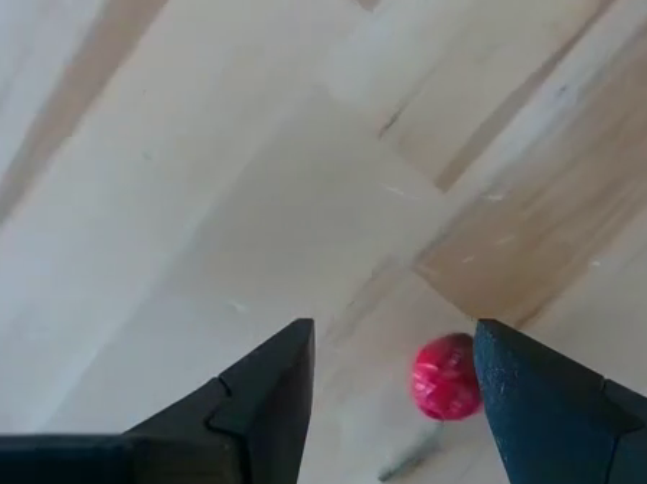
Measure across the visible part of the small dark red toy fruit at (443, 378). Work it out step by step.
Actual size ≈ 2.2 cm
Edge pixels: (437, 339), (450, 420)
Size in the image = sqrt((450 - 437)^2 + (420 - 339)^2) = 82 px
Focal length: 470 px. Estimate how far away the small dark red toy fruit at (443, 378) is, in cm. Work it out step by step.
Distance = focal length * actual size / size in the image = 470 * 2.2 / 82 = 12.6 cm
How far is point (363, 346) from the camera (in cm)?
13.8
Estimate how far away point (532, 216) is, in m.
0.13
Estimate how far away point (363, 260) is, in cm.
13.4
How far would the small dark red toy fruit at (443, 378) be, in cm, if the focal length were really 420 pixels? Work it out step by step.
Distance = focal length * actual size / size in the image = 420 * 2.2 / 82 = 11.3 cm
